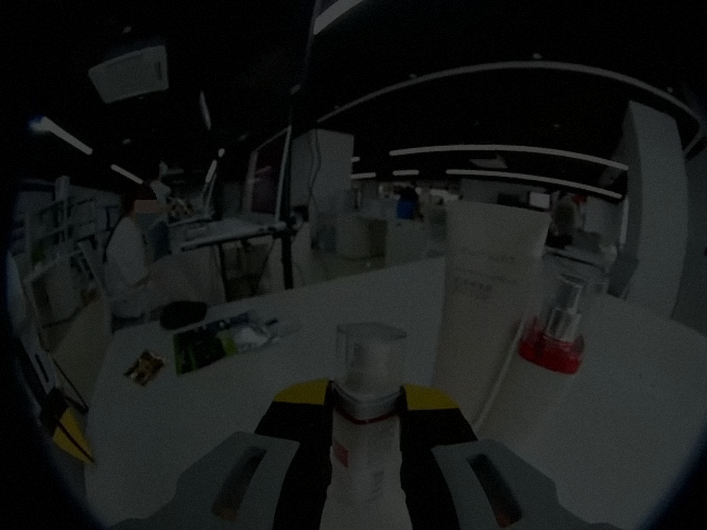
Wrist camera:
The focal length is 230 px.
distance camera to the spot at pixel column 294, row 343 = 0.298 m
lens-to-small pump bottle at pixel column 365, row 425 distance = 0.089 m
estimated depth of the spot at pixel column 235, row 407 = 0.177 m
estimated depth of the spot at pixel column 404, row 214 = 2.787 m
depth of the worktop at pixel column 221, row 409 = 0.171 m
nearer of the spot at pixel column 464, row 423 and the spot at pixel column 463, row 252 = The spot at pixel column 464, row 423
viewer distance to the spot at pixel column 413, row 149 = 4.002 m
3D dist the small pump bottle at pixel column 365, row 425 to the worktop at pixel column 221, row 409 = 0.178 m
